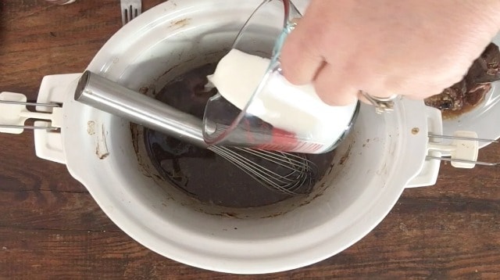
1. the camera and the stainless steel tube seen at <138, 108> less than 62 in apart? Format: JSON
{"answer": true}
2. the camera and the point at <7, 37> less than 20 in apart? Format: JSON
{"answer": false}
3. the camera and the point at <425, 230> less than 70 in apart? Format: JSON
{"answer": true}
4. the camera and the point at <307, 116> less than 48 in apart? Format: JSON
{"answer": true}
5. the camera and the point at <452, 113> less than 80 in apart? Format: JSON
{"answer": true}
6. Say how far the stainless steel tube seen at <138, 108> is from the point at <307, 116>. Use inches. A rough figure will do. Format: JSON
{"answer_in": 6}
